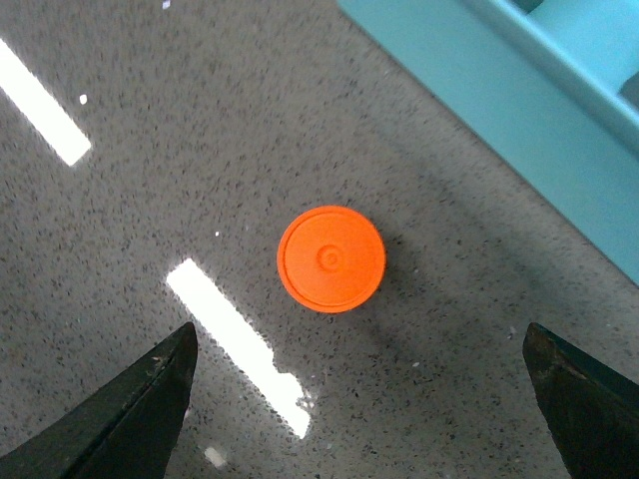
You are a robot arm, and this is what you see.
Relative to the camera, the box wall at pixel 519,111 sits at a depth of 19.6 cm.
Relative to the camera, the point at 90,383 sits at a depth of 24.2 cm.
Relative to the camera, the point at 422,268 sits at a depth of 24.2 cm.
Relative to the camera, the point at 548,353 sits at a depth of 9.0 cm.
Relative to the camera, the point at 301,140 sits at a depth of 25.9 cm.
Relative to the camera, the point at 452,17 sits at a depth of 18.3 cm.
